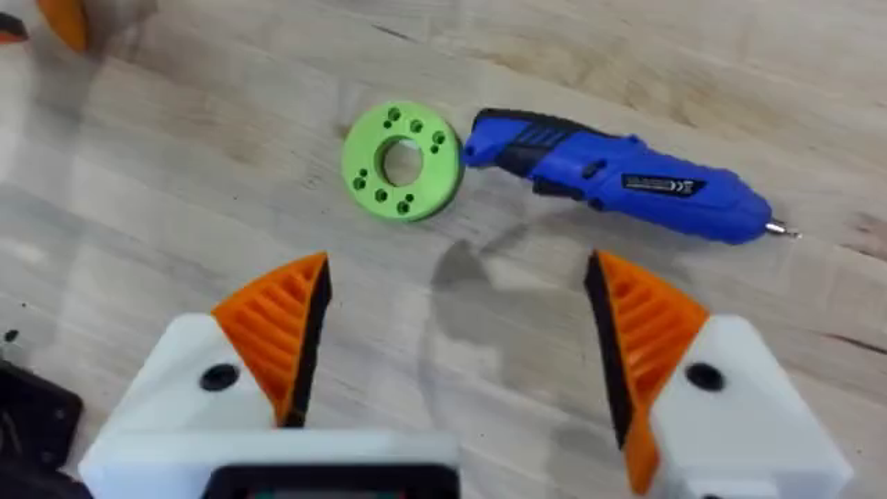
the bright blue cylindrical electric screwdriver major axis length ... 0.20 meters
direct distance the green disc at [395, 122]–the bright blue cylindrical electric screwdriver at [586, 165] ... 0.14 meters
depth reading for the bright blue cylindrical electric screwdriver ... 0.33 meters
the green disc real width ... 0.09 meters
